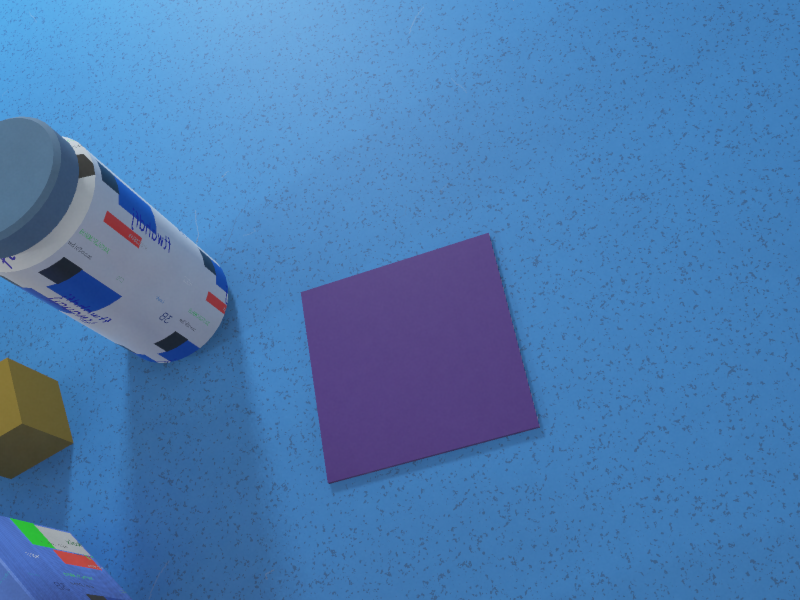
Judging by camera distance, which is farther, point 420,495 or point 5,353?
point 5,353

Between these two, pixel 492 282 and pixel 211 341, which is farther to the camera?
pixel 211 341

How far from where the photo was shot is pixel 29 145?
0.34 m

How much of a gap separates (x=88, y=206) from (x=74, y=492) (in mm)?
167

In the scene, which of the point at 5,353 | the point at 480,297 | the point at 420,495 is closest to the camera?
the point at 420,495

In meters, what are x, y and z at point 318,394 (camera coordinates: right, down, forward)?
(-0.039, 0.045, 0.412)

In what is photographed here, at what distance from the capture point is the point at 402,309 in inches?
16.36

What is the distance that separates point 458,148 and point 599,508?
19.4 cm

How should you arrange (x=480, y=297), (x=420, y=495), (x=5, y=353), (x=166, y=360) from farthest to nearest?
(x=5, y=353)
(x=166, y=360)
(x=480, y=297)
(x=420, y=495)

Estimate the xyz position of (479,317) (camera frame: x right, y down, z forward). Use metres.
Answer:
(0.037, 0.008, 0.402)

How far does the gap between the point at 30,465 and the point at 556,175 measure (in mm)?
306

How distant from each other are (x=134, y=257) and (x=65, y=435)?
4.95 inches

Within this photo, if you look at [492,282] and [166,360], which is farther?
[166,360]

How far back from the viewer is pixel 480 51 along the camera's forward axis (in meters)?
0.47

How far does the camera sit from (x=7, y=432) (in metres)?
0.41

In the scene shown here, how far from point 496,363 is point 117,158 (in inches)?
10.70

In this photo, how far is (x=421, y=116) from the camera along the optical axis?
46.0cm

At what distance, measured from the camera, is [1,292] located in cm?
50.3

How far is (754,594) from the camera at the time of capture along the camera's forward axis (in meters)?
0.33

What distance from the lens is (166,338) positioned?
1.372 feet

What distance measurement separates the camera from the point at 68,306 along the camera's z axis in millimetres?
375

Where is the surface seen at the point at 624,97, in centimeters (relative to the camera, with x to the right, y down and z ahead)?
(11.1, -10.0, 42.6)

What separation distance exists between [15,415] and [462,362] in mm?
216
